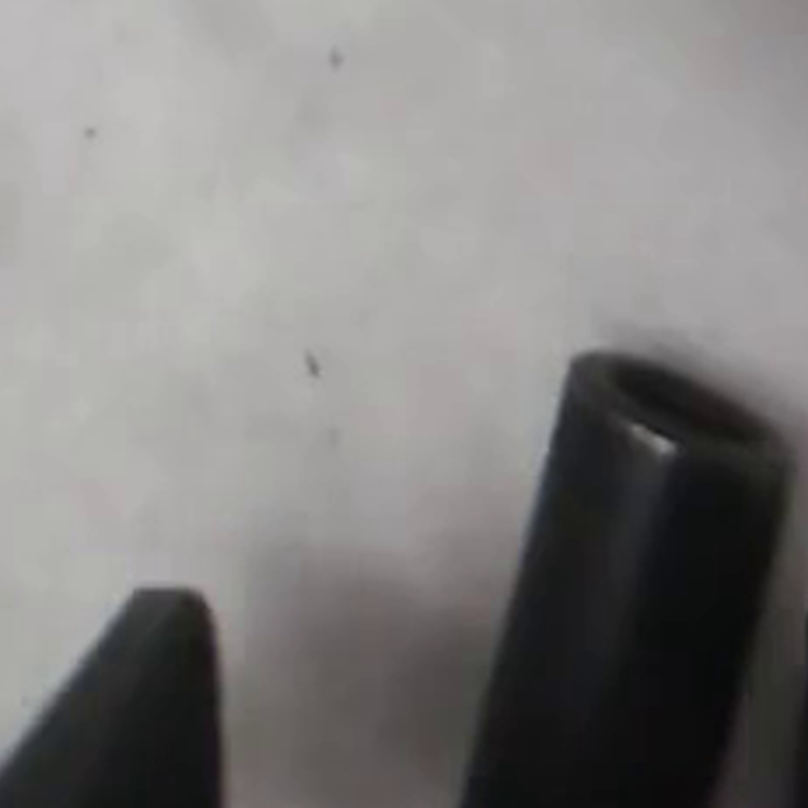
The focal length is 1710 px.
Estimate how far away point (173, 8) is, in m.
0.127
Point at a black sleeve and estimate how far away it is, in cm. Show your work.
Location: (627, 659)
Edges: (493, 671), (731, 731)
Apparent span = √((731 - 493)² + (731 - 671)²) = 245 px
Physical span ≈ 1.6 cm
Distance from the camera = focal length × physical span / apparent span = 1710 × 1.6 / 245 = 11.2 cm
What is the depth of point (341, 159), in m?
0.128
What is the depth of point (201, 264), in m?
0.130
